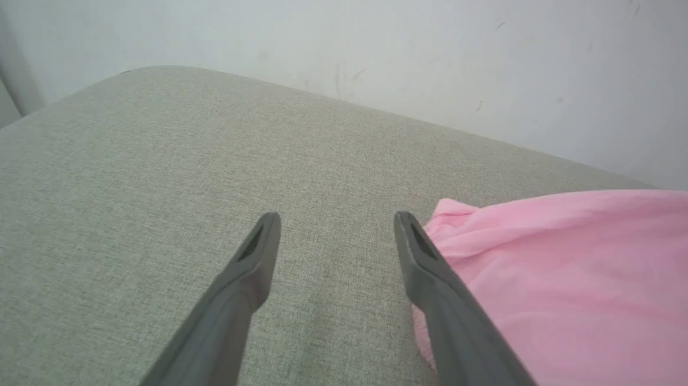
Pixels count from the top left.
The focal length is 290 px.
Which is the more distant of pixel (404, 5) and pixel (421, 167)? Pixel (404, 5)
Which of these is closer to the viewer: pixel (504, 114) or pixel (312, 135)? Pixel (312, 135)
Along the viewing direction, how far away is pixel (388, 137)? Roughly 0.314 metres
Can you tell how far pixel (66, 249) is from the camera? Roughly 0.164 metres
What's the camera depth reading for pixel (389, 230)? Roughly 0.205 metres
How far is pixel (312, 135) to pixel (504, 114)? Roughly 0.400 metres
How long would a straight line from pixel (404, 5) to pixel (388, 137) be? Roughly 0.259 metres
